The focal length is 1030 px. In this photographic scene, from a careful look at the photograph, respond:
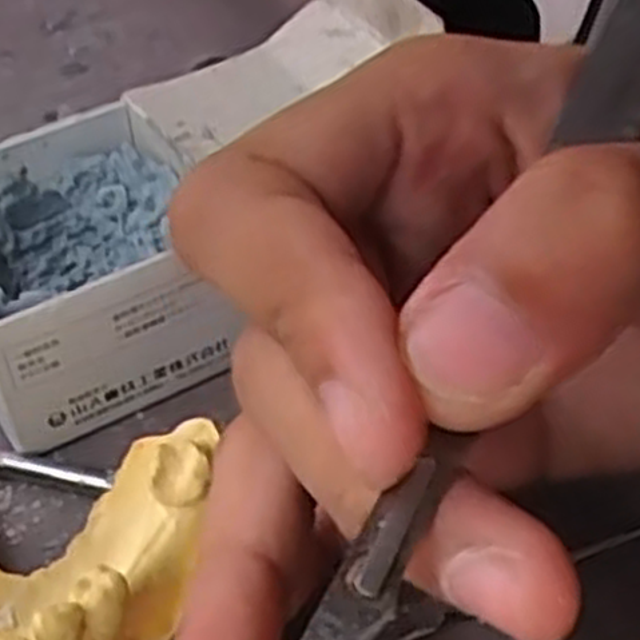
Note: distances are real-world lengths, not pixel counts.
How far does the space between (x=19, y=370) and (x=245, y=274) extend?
2.91 inches

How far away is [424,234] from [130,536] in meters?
0.068

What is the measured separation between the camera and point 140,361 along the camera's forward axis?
0.637ft

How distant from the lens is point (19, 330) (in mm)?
174

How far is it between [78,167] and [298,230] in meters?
0.113

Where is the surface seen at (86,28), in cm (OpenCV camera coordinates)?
(-7.3, -9.0, 31.8)

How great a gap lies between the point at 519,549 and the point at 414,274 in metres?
0.059

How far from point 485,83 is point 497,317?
50mm

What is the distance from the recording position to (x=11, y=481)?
0.622 feet

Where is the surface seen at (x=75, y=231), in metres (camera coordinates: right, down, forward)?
(-0.054, -0.020, 0.225)

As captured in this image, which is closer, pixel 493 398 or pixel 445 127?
pixel 493 398

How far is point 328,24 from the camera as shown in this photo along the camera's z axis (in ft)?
0.759

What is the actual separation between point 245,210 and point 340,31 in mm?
116

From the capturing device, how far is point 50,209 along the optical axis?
223 mm

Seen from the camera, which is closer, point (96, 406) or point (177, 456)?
point (177, 456)

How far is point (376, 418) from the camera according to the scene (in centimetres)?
10.5

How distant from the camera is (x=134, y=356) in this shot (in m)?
0.193

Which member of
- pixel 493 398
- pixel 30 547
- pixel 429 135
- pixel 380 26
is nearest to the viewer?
pixel 493 398

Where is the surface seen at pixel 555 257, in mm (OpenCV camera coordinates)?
(24, -6, 111)

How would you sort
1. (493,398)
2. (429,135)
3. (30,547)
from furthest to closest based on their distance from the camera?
(30,547)
(429,135)
(493,398)

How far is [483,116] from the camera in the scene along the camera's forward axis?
0.149 metres

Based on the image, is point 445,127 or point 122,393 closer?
point 445,127

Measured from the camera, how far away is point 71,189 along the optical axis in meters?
0.221
